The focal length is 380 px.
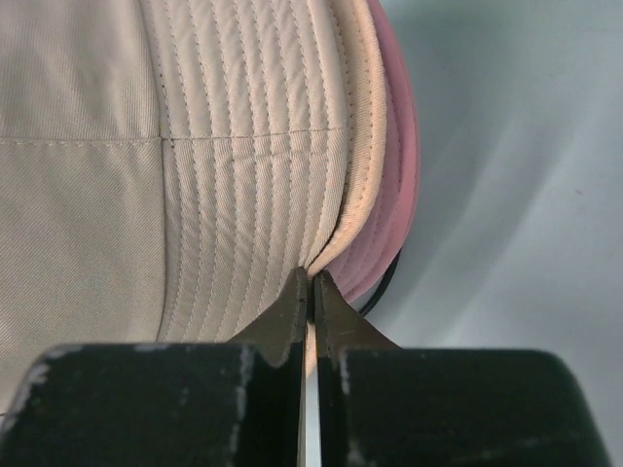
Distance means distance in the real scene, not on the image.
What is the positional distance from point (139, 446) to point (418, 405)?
23 millimetres

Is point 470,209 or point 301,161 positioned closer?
point 301,161

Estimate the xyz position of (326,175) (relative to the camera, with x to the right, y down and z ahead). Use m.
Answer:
(0.005, -0.019, 0.131)

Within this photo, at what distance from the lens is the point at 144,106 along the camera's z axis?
0.12m

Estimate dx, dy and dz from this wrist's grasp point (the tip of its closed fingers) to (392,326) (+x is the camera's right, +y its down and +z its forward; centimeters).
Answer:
(5.2, 4.2, 8.6)

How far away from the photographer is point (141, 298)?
13.8 cm

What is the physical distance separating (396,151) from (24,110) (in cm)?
11.7

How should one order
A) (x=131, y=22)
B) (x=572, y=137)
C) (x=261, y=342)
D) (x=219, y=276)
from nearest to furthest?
(x=261, y=342) → (x=131, y=22) → (x=219, y=276) → (x=572, y=137)

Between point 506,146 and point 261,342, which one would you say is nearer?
point 261,342

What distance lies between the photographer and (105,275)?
5.14 inches

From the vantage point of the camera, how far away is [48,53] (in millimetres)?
110

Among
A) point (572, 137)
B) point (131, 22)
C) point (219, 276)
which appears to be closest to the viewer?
point (131, 22)

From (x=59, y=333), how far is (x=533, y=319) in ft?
0.64

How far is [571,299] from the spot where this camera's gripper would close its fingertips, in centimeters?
11.8

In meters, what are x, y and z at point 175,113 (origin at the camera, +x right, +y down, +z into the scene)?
(-0.042, -0.036, 0.120)

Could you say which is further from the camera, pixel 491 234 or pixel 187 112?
pixel 491 234

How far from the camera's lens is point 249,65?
120mm

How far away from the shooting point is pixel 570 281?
0.550ft

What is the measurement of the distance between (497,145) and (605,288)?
0.09m

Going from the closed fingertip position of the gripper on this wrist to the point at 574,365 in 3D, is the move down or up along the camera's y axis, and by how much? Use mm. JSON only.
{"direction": "down", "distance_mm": 41}

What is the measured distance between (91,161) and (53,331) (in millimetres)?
59

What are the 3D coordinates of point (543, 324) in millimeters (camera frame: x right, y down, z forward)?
(106, 43, 172)

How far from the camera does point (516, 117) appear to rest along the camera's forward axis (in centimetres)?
20.3

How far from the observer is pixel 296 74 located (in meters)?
0.12

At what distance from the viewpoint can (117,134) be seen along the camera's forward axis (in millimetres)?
118

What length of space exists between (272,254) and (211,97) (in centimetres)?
5.7

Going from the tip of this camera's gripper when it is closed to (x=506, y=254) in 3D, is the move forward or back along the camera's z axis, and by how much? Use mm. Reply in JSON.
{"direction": "forward", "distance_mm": 42}
